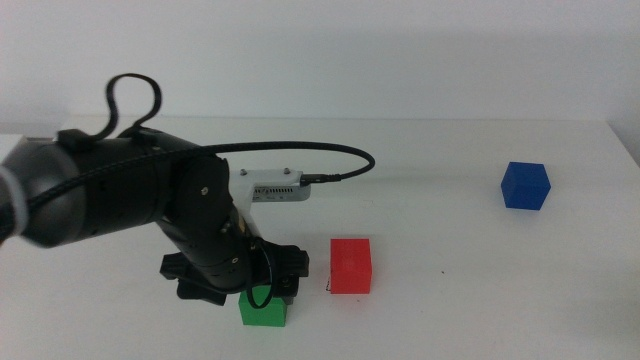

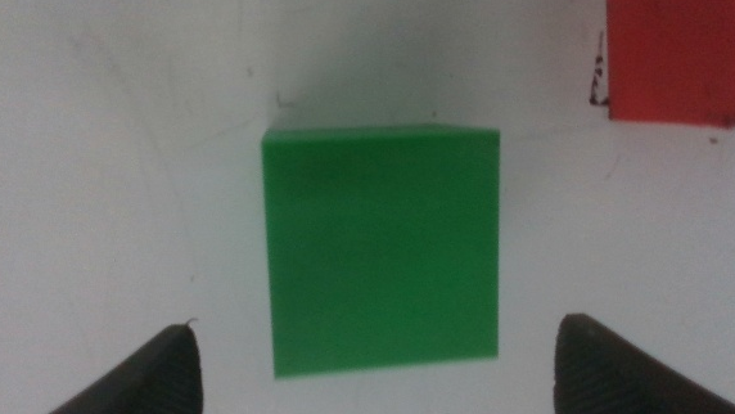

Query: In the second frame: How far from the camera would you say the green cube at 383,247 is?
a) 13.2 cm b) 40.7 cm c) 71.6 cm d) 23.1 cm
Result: a
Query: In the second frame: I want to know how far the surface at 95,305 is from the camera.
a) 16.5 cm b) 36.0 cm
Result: a
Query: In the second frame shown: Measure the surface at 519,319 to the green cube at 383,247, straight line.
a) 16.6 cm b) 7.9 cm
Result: b
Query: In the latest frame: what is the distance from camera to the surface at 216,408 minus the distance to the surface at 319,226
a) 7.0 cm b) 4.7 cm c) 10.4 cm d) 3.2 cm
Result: b
